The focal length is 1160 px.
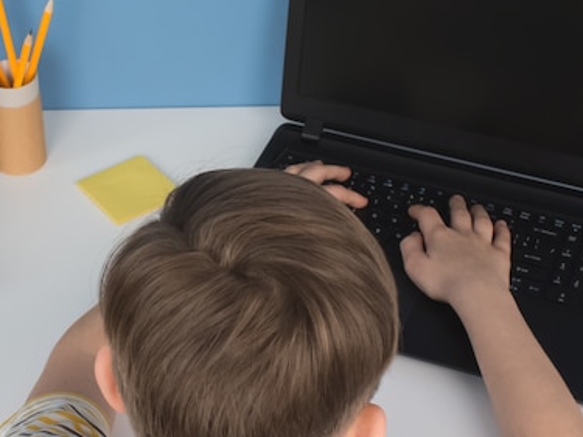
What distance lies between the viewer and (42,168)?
1257 millimetres

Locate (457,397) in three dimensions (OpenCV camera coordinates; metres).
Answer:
(0.15, 0.16, 1.04)

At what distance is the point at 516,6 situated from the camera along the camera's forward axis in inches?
45.5

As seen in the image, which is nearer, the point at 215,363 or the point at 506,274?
the point at 215,363

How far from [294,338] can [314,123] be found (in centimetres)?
63

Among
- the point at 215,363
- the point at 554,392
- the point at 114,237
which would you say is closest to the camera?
the point at 215,363

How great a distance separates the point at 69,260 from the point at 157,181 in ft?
0.52

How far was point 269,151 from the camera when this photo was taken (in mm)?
1264

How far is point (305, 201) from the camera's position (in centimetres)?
74

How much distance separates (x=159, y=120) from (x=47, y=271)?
0.29 metres

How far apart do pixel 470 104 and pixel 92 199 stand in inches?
16.0

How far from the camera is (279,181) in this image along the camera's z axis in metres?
0.76

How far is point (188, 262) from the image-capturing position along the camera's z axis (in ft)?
2.25

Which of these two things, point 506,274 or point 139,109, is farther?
point 139,109

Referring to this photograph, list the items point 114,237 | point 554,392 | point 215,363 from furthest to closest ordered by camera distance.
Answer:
1. point 114,237
2. point 554,392
3. point 215,363

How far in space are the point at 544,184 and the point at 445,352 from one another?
0.90ft

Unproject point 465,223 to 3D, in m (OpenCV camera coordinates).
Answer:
(0.17, 0.00, 1.16)

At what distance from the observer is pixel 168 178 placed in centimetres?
127

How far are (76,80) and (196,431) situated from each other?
728 mm

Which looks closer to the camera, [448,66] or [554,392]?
[554,392]

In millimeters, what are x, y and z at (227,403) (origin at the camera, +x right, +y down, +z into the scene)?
(-37, 108, 675)

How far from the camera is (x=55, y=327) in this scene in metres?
1.07

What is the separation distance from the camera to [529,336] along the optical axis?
103cm
